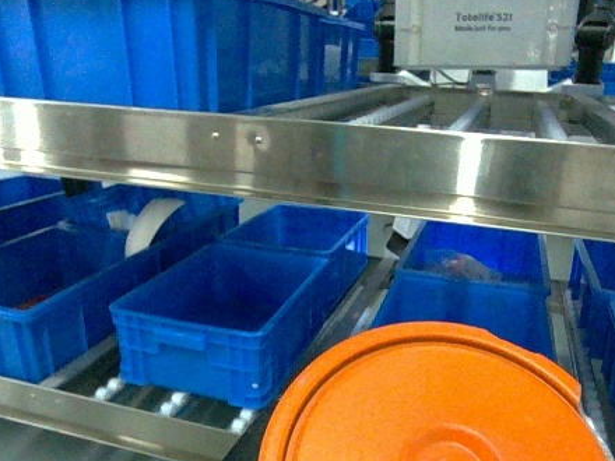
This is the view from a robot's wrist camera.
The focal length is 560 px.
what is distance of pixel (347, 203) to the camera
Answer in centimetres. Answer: 69.1
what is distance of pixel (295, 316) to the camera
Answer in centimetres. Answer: 116.4
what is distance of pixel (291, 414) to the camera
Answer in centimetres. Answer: 6.7
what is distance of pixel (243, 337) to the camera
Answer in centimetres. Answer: 100.3
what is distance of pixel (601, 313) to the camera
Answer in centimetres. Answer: 118.5
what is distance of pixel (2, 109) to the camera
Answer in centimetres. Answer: 81.5
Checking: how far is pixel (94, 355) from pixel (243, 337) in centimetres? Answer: 42.0
